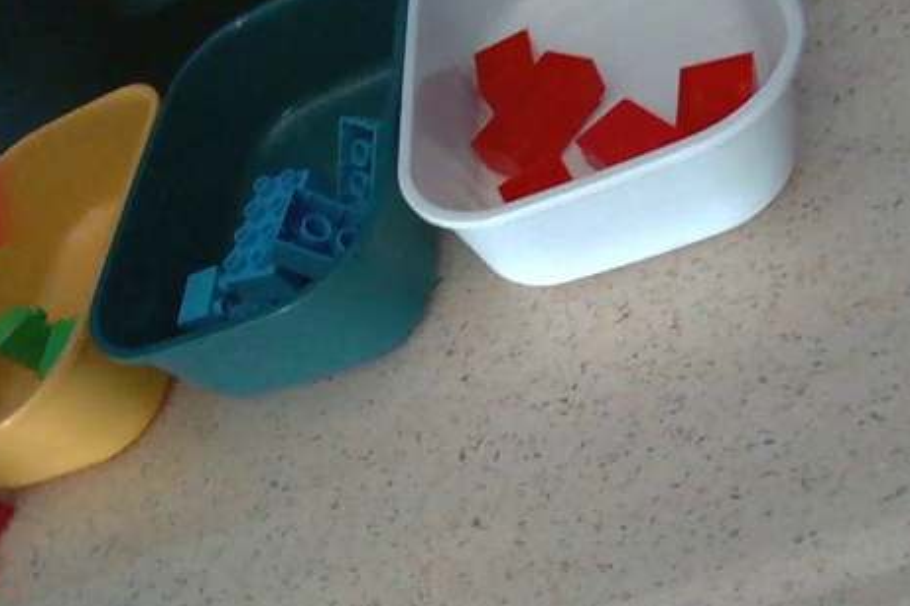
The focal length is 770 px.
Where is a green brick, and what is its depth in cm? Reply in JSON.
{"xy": [30, 333], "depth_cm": 45.3}
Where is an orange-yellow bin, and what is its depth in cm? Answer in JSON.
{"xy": [58, 429], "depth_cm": 36.5}
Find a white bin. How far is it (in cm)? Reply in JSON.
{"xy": [631, 241], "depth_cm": 30.5}
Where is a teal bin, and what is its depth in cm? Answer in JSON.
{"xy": [294, 349], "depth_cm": 33.4}
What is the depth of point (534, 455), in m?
0.302
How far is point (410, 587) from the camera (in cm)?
29.6
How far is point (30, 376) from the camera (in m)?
0.467
